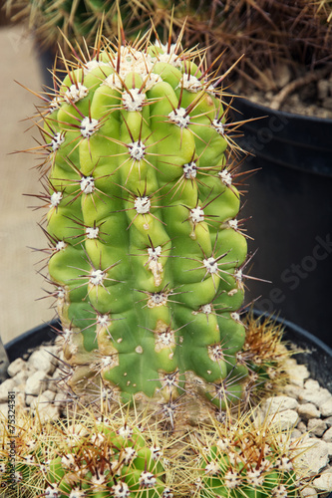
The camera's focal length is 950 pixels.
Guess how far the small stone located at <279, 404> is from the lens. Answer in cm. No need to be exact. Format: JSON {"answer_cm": 32}
